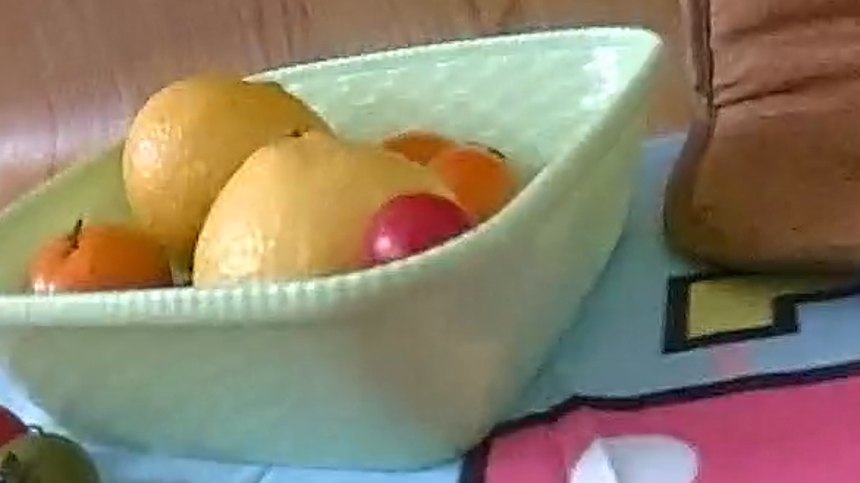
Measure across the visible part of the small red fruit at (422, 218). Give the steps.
Actual size ≈ 1.9 cm
Edges: (365, 241), (458, 205)
Size in pixels = √((458 − 365)² + (241 − 205)²) = 100 px
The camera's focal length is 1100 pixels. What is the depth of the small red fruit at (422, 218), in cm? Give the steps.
Distance = focal length × actual size / size in pixels = 1100 × 1.9 / 100 = 20.9 cm
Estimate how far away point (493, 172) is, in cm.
30.6
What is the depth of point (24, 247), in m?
0.307
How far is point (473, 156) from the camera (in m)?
0.309
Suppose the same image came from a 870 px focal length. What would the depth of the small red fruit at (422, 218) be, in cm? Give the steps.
Distance = focal length × actual size / size in pixels = 870 × 1.9 / 100 = 16.5 cm
